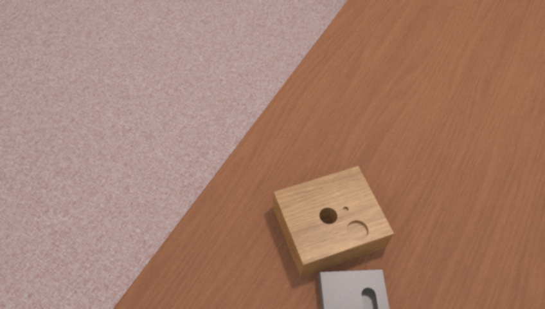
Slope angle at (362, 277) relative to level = 0°
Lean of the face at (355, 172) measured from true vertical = 90°
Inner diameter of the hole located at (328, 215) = 25 mm
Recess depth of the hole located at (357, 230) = 6 mm
